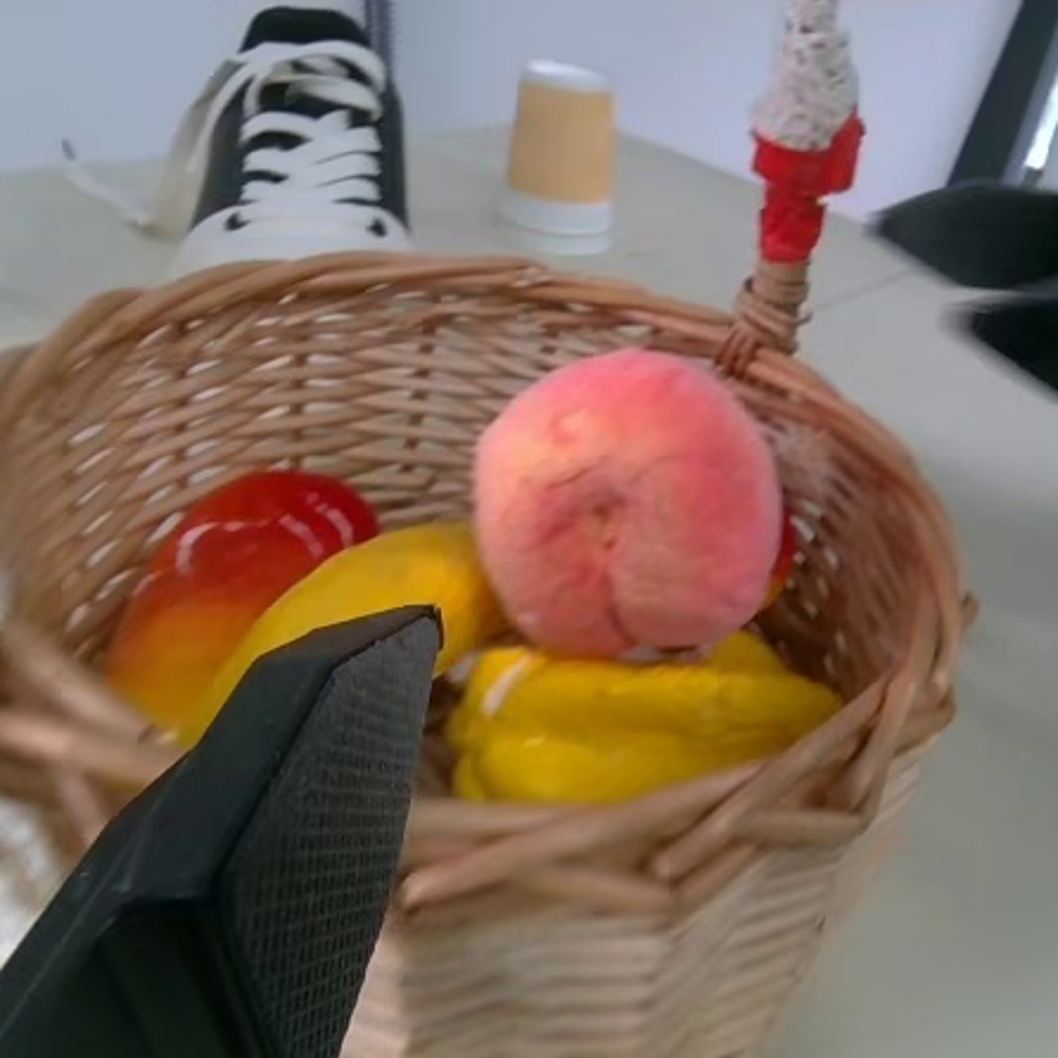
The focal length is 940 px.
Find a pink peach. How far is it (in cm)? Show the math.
Position in the image: (627, 504)
Edge pixels: (473, 504), (781, 504)
Size in pixels = 781 - 473 = 308 px
Real size ~ 6.3 cm
Distance from the camera = focal length * real size / size in pixels = 940 * 6.3 / 308 = 19.2 cm
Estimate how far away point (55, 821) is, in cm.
11.4
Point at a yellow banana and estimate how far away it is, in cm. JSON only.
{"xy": [625, 715], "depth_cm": 18.9}
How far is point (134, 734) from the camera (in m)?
0.114
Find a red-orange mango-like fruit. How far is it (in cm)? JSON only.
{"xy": [231, 572], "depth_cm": 20.9}
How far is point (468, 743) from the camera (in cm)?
19.0
